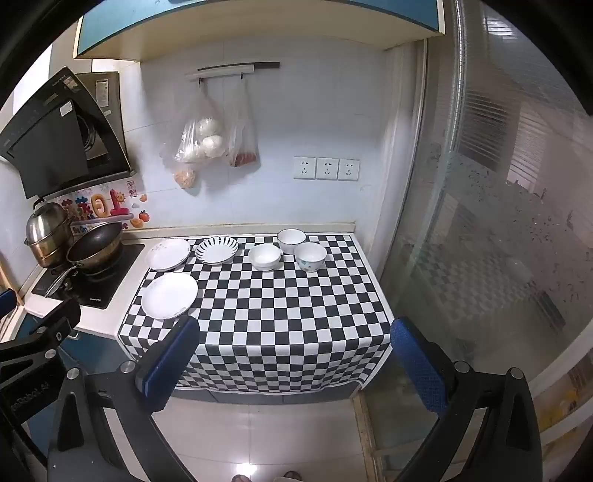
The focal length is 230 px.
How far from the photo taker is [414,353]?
8.7 cm

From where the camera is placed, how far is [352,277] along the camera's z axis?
0.84m

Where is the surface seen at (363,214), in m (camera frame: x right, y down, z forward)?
(0.325, -0.170, 1.049)

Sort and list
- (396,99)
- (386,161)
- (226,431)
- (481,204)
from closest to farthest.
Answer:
(481,204)
(396,99)
(386,161)
(226,431)

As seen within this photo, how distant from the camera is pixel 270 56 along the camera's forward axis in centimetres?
60.8

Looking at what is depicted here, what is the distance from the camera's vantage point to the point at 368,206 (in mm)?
1017

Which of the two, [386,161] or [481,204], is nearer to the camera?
[481,204]

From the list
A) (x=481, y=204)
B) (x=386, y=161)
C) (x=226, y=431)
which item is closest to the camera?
(x=481, y=204)

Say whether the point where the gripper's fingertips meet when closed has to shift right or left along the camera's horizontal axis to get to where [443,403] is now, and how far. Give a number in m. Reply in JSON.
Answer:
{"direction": "right", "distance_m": 0.054}

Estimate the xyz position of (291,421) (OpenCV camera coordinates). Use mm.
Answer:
(-19, 967, 1034)

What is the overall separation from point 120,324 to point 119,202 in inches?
25.92

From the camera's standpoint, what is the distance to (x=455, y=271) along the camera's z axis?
54.7cm

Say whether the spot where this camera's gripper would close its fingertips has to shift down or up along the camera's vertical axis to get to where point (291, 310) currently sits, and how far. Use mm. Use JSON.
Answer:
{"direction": "down", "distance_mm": 155}

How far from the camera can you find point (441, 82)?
0.44m

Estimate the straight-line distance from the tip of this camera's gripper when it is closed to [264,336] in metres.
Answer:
0.55

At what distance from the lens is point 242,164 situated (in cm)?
83.1

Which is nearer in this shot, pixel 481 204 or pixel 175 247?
pixel 481 204

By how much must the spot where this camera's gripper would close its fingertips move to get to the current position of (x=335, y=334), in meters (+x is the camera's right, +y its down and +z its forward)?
(0.119, 0.213, 0.510)

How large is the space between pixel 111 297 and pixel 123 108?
0.80 meters

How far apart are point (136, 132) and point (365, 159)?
3.288 ft

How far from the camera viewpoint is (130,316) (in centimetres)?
63.0

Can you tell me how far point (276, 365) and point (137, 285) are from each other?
24.51 inches

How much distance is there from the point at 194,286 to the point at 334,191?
2.286 feet

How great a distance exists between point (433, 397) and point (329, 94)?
3.035 feet

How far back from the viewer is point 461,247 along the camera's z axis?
51.9 cm

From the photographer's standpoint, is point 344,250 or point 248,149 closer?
point 248,149

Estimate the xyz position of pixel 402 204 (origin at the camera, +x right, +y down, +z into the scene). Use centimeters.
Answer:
(40.8, -17.7, 79.1)
